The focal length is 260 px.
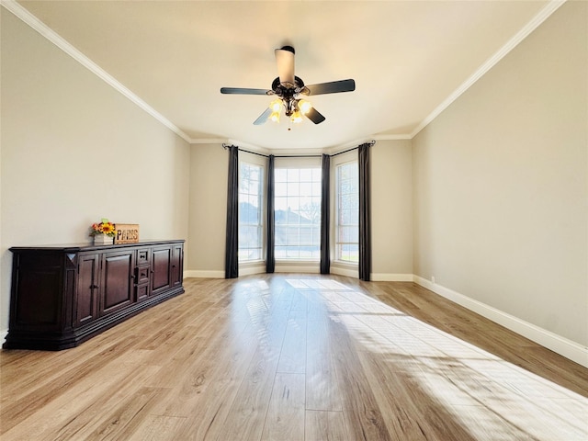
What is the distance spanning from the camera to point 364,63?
2826 mm

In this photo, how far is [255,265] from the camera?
575 centimetres

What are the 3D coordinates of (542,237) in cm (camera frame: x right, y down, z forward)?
(215, 15, 221)

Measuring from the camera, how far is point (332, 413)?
53.6 inches

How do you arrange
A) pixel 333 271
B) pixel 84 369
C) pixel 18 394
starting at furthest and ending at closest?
1. pixel 333 271
2. pixel 84 369
3. pixel 18 394

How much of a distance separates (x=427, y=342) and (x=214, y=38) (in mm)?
3457

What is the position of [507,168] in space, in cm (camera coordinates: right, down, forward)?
(216, -53, 260)

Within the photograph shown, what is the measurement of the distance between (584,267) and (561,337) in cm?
61

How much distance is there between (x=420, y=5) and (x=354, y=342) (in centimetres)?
288

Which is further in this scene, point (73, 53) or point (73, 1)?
point (73, 53)

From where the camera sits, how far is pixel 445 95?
3.50 metres

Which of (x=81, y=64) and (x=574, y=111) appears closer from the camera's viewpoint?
(x=574, y=111)

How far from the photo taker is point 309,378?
1.70m

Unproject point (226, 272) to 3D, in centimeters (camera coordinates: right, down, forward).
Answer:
(-138, 106, 525)

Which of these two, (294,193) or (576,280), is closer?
(576,280)

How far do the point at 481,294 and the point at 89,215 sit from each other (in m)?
4.65

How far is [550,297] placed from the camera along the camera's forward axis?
2.15 meters

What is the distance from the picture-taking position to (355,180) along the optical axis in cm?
553

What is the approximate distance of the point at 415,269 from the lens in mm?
4848

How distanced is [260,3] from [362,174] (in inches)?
143

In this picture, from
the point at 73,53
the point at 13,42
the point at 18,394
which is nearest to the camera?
the point at 18,394

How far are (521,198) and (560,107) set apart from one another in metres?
0.80

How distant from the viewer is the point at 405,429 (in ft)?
4.14
